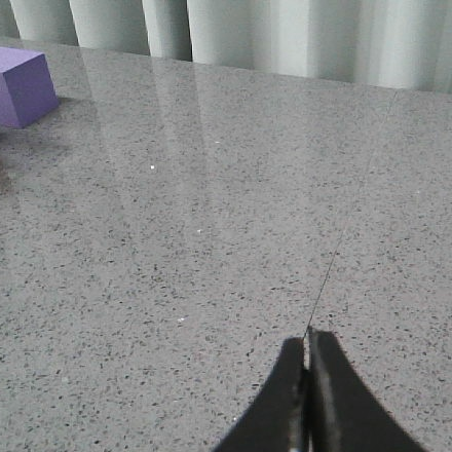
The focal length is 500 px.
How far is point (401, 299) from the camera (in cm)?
34.2
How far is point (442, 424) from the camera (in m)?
0.27
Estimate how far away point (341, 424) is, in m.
0.08
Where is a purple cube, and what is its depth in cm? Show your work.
Pixel: (14, 87)
Edges: (2, 47), (26, 126)
Size in pixels = √((26 − 2)² + (126 − 47)²) = 83 px
Real size ≈ 8.7 cm
Distance = focal length × real size ÷ size in pixels = 500 × 8.7 ÷ 83 = 52.4 cm
